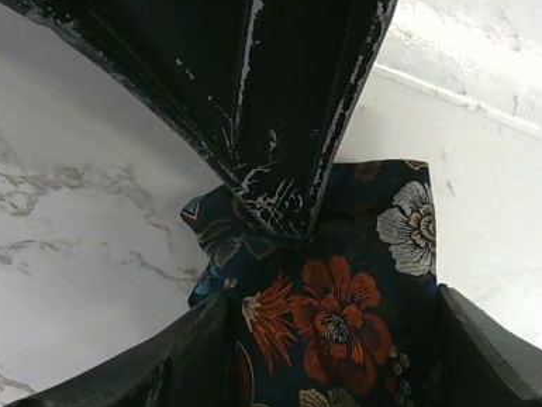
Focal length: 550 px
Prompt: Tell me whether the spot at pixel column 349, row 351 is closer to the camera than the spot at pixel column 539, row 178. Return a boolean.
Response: True

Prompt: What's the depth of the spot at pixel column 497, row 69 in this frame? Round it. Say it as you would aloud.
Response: Seven inches.

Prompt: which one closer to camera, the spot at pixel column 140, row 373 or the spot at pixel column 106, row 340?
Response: The spot at pixel column 140, row 373.

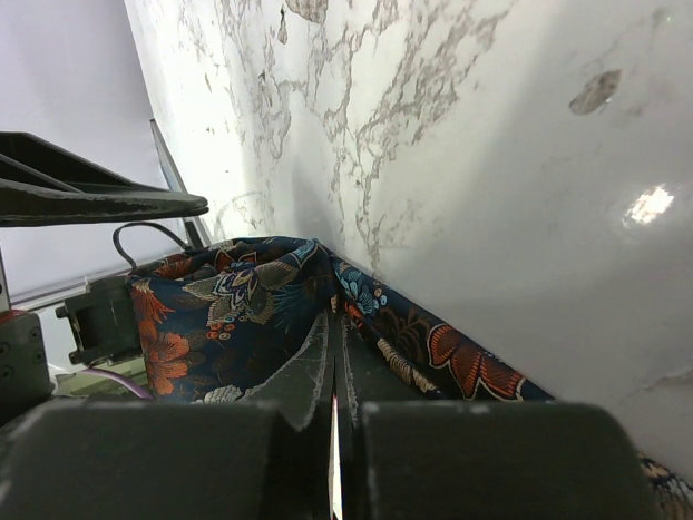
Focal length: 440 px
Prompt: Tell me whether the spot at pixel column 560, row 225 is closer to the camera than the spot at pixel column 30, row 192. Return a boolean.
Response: True

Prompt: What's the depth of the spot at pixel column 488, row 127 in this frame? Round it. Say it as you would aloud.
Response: Three inches.

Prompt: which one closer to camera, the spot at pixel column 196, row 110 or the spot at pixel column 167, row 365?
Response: The spot at pixel column 167, row 365.

